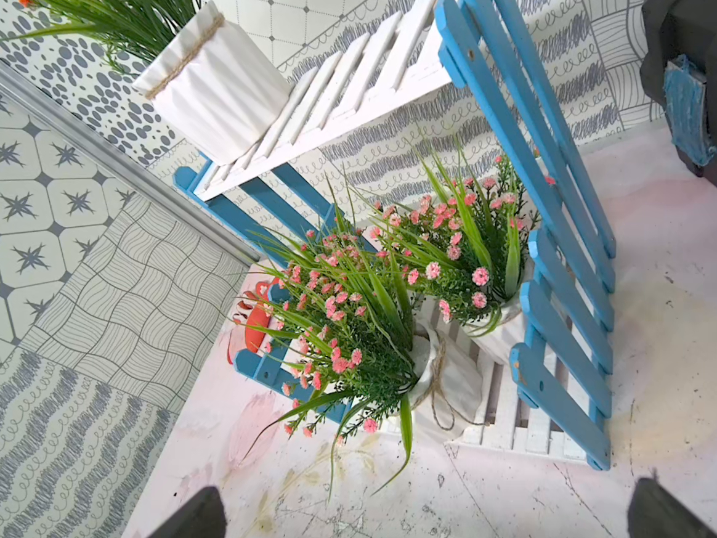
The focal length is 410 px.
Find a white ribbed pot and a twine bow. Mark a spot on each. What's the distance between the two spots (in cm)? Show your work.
White ribbed pot: at (211, 84), depth ≈ 29.5 cm
Twine bow: at (219, 20), depth ≈ 29.8 cm
Offset in the image plane ≈ 4.4 cm
Depth offset = 29.8 - 29.5 = 0.3 cm
Straight-line distance = √(offset in the image plane² + depth offset²) = √(4.4² + 0.3²) = 4.4 cm
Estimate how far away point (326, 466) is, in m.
0.487
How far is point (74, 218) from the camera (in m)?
0.714
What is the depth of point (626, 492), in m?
0.306
